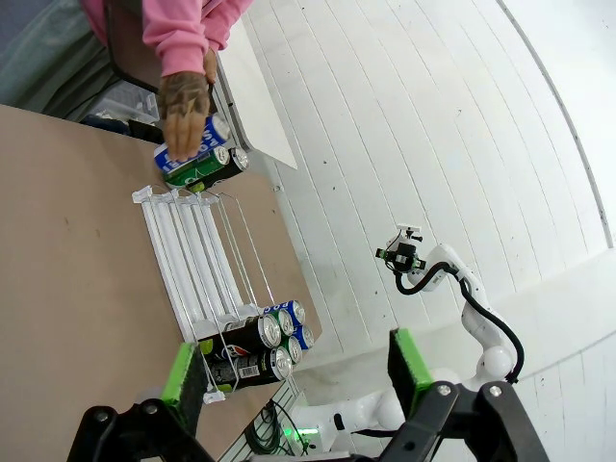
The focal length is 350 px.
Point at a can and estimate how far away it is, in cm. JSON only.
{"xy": [248, 336], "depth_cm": 51.7}
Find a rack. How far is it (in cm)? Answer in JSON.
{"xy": [204, 291], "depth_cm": 63.8}
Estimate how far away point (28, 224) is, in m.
0.331
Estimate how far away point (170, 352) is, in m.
0.502
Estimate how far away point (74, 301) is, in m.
0.369
